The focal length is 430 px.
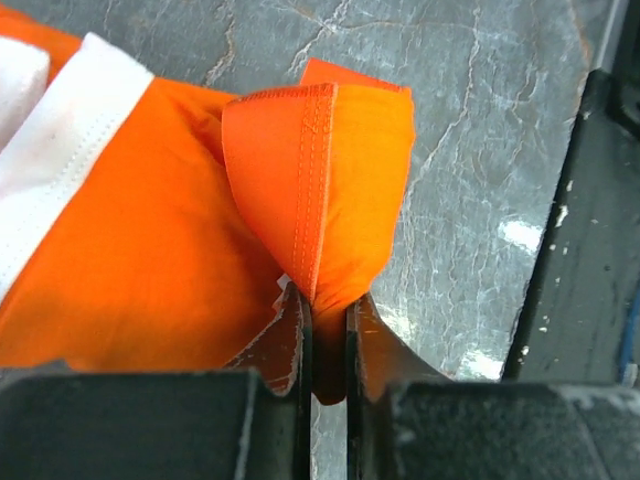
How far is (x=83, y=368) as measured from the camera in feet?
0.391

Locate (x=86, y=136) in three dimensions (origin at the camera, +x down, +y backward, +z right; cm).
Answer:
(-2.6, -11.2, -5.9)

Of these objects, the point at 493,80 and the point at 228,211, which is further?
the point at 493,80

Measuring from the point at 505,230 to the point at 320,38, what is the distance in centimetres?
12.0

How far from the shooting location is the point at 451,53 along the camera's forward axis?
0.677 feet

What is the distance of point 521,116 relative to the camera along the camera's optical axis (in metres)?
0.215

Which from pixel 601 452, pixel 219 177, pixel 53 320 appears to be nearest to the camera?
pixel 601 452

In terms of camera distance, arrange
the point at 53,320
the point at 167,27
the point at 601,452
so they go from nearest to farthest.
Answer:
the point at 601,452, the point at 53,320, the point at 167,27

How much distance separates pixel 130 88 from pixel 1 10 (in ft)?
0.135

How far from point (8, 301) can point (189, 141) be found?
0.198ft

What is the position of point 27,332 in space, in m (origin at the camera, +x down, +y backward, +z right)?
(0.023, -0.110, -0.073)

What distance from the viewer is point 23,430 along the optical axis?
0.106ft

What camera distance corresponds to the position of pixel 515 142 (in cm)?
21.1

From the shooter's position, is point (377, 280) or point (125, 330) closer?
point (125, 330)

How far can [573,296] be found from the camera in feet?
0.675

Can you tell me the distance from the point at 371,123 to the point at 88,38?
76 millimetres

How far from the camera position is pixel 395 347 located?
90 millimetres

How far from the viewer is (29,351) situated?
0.113m

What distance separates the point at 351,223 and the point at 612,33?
24.7cm

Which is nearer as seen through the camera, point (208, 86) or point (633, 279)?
point (208, 86)

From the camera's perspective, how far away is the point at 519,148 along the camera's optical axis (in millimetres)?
211

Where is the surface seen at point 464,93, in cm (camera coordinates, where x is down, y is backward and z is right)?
(-7.1, -20.5, 7.0)

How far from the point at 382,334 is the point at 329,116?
5.7 centimetres
